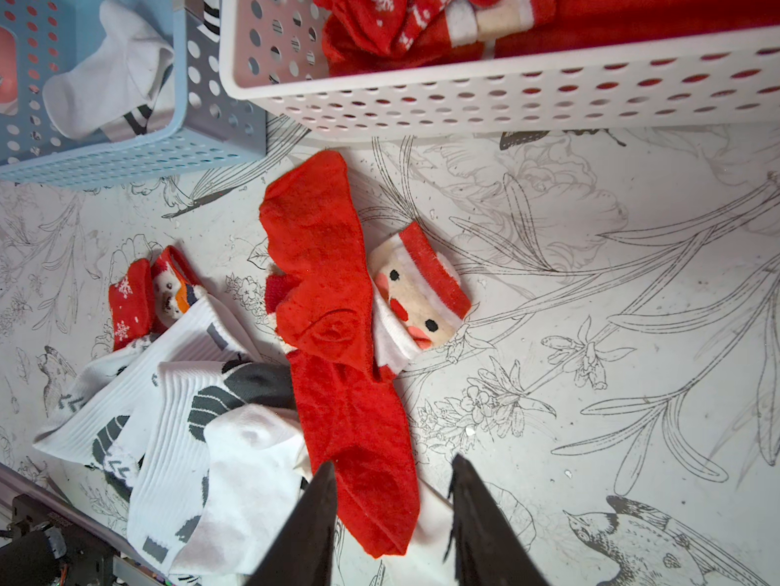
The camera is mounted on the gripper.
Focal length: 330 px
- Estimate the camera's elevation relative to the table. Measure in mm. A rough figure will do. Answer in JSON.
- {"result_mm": 223}
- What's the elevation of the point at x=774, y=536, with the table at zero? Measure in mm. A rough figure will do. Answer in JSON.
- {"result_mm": 0}
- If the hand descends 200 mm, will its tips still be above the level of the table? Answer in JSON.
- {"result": false}
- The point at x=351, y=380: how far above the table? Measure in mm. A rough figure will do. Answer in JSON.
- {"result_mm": 16}
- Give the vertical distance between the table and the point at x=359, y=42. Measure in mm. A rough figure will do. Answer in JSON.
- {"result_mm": 54}
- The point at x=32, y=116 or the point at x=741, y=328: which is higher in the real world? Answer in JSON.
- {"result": "point at x=32, y=116"}
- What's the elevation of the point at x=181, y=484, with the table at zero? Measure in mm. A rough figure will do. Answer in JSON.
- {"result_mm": 29}
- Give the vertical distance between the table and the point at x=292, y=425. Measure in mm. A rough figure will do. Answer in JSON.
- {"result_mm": 23}
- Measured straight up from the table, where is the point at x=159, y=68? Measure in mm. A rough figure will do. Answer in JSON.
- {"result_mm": 17}
